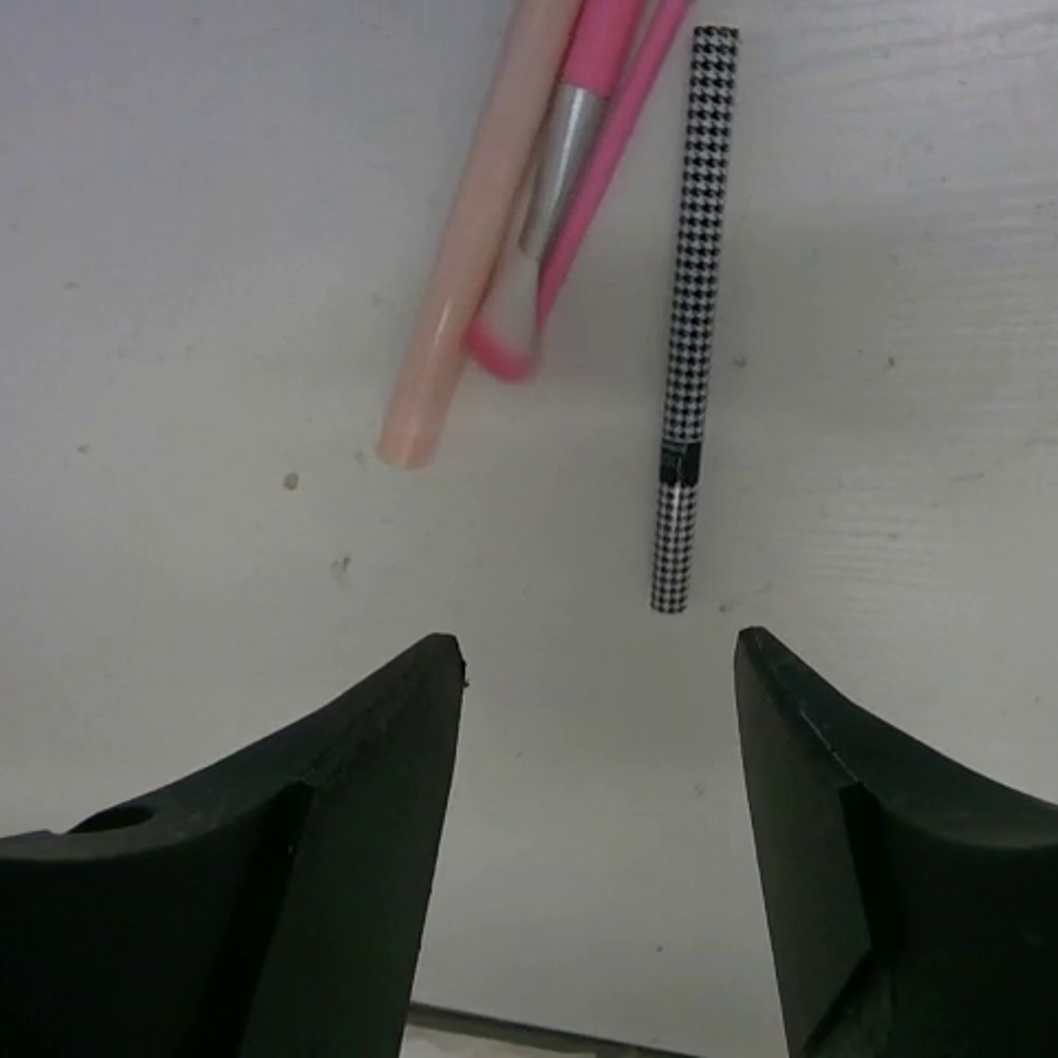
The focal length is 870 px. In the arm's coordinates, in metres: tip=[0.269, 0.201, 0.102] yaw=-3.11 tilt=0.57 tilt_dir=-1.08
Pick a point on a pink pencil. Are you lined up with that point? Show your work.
Pink pencil: pixel (635, 93)
Where the gripper would land: (684, 516)
Gap right in the picture ≈ -0.009 m
Gap up in the picture ≈ 0.092 m
Picture right, in the arm's axes = (cos(yaw), sin(yaw)) = (cos(-3.11), sin(-3.11)) = (-1.000, -0.032)
Picture up, in the arm's axes = (-sin(yaw), cos(yaw)) = (0.032, -1.000)
Move = gap right × picture right + gap up × picture up = -0.009 × (-1.000, -0.032) + 0.092 × (0.032, -1.000) = (0.012, -0.092) m
Goal = tip + move = (0.269, 0.201) + (0.012, -0.092) = (0.281, 0.109) m
Length of the move = √(0.012² + (-0.092)²) = 0.093 m
Lined up (within 0.02 m)? 0.093 ≥ 0.02, so no
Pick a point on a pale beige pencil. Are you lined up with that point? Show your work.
Pale beige pencil: pixel (538, 38)
Where the gripper would land: (684, 516)
Gap right in the picture ≈ -0.028 m
Gap up in the picture ≈ 0.103 m
Picture right, in the arm's axes = (cos(yaw), sin(yaw)) = (cos(-3.11), sin(-3.11)) = (-1.000, -0.032)
Picture up, in the arm's axes = (-sin(yaw), cos(yaw)) = (0.032, -1.000)
Move = gap right × picture right + gap up × picture up = -0.028 × (-1.000, -0.032) + 0.103 × (0.032, -1.000) = (0.031, -0.102) m
Goal = tip + move = (0.269, 0.201) + (0.031, -0.102) = (0.300, 0.099) m
Length of the move = √(0.031² + (-0.102)²) = 0.107 m
Lined up (within 0.02 m)? 0.107 ≥ 0.02, so no
